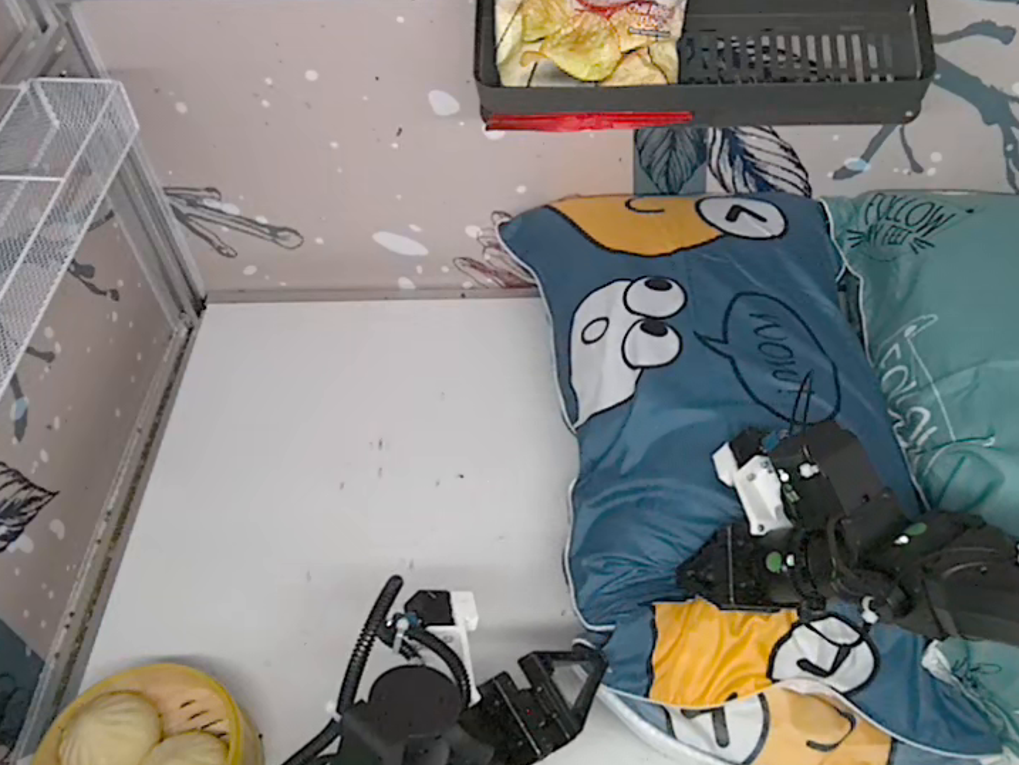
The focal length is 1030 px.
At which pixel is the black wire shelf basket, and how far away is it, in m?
(762, 49), 1.084 m
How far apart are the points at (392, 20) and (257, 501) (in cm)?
50.3
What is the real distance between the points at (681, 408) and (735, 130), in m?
0.361
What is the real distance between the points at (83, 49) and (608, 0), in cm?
53.1
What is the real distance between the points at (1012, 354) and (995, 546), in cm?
35.1
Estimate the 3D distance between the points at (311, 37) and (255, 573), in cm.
53.4
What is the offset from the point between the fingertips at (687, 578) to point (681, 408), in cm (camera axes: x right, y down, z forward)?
-0.3, -14.6, 4.2
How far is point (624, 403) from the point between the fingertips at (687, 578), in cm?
17.0
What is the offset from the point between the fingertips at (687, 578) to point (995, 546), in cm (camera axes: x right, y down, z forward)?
17.8, -6.8, -25.4
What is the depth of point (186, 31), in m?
1.021
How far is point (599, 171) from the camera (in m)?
1.170
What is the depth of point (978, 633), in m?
0.639
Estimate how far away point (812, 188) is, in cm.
120.0
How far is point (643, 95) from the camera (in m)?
0.907
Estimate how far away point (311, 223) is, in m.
1.207
